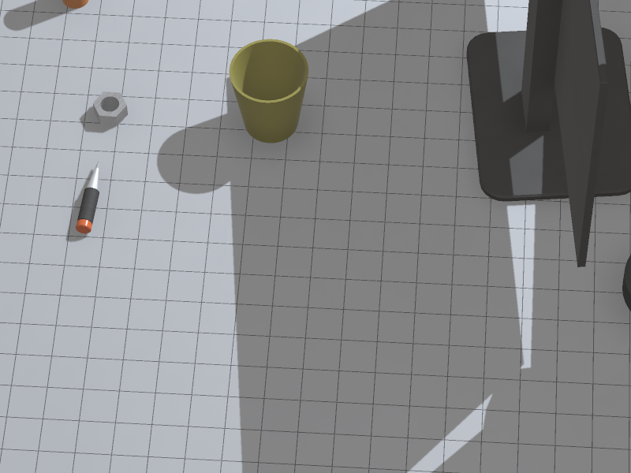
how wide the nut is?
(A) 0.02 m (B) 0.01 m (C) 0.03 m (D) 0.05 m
(C)
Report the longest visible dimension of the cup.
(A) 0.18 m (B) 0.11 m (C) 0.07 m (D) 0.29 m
(B)
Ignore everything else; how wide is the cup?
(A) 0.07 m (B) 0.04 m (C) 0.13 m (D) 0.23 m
(A)
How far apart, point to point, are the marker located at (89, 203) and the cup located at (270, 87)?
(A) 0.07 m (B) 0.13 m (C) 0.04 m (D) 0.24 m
(D)
